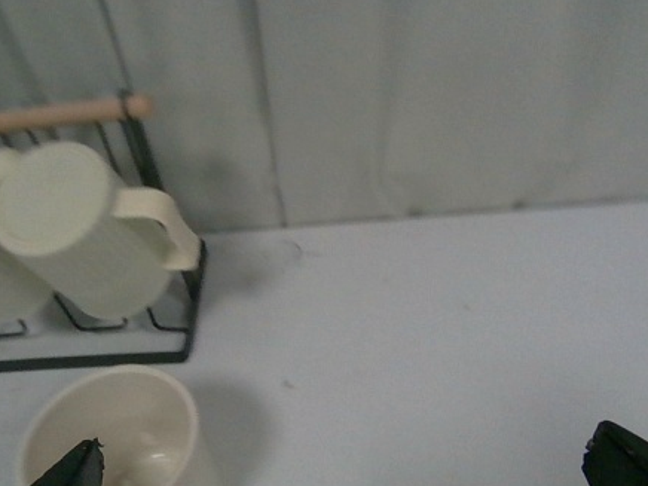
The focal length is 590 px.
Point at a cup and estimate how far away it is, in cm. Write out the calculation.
Position in the image: (103, 240)
Edge pixels: (16, 167), (166, 285)
Span in the image = √((166 − 16)² + (285 − 167)²) = 191 px
Physical span ≈ 11.6 cm
Depth = focal length × physical span / span in the image = 590 × 11.6 / 191 = 35.8 cm
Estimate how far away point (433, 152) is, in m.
0.457
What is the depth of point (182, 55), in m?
0.393
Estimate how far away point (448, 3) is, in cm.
36.4
